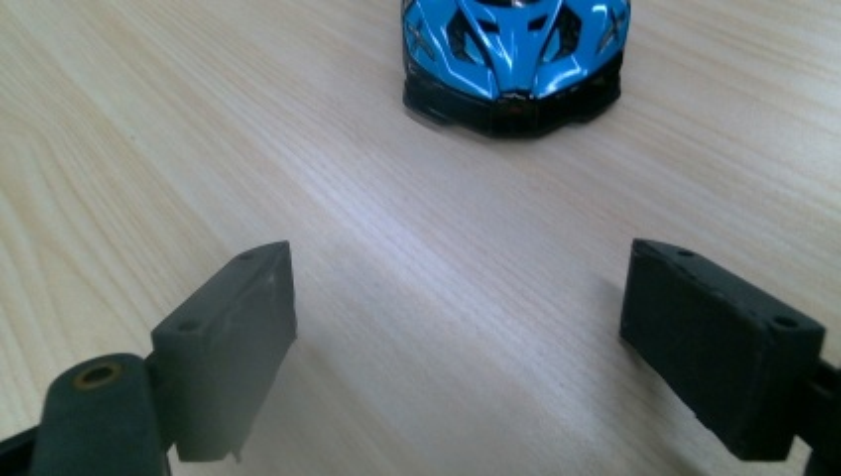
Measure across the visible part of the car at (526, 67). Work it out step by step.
Actual size ≈ 6.2 cm
Edges: (405, 67), (619, 67)
Size in pixels = 619 − 405 = 214 px
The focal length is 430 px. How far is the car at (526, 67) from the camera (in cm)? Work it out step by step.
Distance from the camera = focal length × actual size ÷ size in pixels = 430 × 6.2 ÷ 214 = 12.5 cm
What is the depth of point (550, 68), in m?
0.121
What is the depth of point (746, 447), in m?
0.061
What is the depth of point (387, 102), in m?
0.144
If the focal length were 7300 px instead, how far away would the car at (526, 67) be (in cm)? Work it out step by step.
Distance from the camera = focal length × actual size ÷ size in pixels = 7300 × 6.2 ÷ 214 = 211.5 cm
